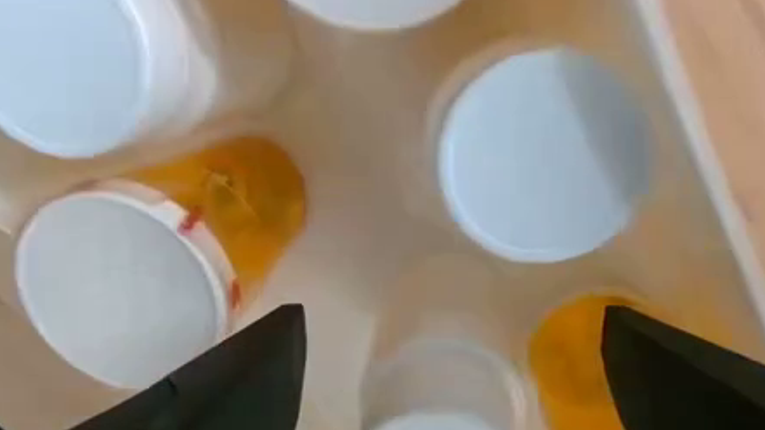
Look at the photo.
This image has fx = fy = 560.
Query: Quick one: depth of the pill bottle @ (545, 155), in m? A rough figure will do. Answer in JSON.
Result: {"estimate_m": 0.09}
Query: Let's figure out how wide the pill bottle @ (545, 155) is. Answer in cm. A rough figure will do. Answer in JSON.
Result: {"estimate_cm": 3}
